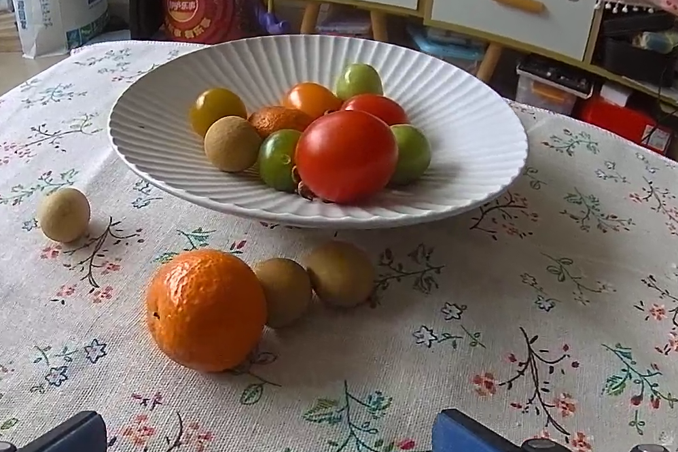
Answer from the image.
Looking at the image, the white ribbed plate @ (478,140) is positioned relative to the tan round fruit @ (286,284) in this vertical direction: up.
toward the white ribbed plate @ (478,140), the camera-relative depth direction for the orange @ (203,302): farther
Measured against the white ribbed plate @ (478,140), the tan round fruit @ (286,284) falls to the left in the image.
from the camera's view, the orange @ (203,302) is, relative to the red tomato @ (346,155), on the left.
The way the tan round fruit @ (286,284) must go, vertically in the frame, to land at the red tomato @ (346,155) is up.
